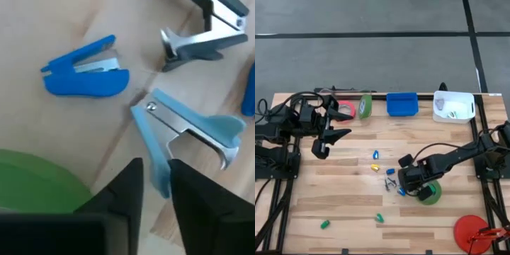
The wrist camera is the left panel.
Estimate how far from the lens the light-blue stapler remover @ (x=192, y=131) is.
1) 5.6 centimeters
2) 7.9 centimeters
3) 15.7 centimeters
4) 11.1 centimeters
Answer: 4
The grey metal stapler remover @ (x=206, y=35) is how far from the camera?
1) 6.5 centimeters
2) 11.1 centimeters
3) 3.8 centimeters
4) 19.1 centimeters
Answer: 2
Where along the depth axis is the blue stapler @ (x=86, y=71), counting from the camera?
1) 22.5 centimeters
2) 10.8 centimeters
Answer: 2
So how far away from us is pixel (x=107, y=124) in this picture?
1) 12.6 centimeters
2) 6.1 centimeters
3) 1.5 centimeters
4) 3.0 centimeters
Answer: 1
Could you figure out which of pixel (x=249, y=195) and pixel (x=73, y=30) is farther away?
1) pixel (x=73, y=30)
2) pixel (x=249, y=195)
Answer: 2
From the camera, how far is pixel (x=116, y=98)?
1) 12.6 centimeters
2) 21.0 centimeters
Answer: 1
